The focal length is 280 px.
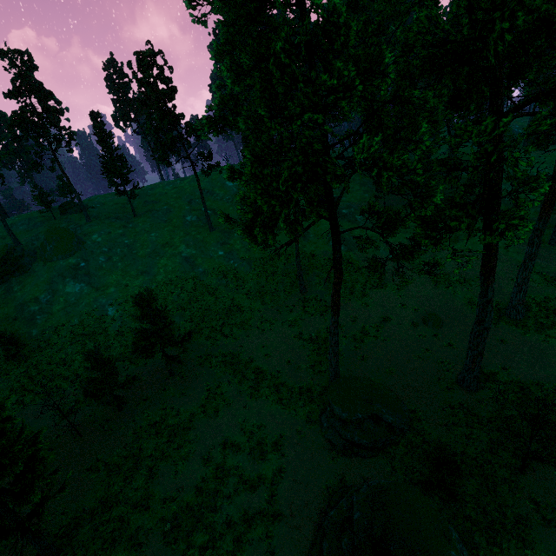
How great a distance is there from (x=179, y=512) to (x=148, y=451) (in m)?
4.82

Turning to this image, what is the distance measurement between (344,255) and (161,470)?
31130 millimetres

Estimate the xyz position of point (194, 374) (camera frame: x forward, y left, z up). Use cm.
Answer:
(2567, 774, -895)

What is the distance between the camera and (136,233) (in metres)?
45.3

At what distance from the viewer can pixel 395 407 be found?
19.6m

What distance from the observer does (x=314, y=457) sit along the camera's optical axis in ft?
59.1

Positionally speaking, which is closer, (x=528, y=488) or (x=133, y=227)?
(x=528, y=488)

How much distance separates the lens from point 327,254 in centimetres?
3953

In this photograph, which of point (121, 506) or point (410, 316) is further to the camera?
point (410, 316)

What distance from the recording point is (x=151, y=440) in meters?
19.9

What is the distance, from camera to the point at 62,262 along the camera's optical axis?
38812 mm

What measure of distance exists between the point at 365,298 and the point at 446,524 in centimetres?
2109

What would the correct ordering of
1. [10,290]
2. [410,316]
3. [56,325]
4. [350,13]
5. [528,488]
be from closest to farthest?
[528,488]
[410,316]
[56,325]
[10,290]
[350,13]

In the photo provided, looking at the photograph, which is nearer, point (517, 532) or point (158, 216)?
point (517, 532)

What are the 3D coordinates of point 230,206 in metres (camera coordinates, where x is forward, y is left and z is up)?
(51.94, 8.85, 13.39)

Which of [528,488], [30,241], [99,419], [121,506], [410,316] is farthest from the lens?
[30,241]

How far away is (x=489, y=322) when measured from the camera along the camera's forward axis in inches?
686

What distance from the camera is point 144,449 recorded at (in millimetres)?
19312

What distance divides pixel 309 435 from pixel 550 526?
12288 millimetres

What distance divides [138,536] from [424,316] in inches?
1066

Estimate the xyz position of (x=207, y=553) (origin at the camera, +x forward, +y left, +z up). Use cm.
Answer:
(1448, 369, -1437)

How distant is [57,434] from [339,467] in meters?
20.5

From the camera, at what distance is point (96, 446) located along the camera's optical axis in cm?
1964
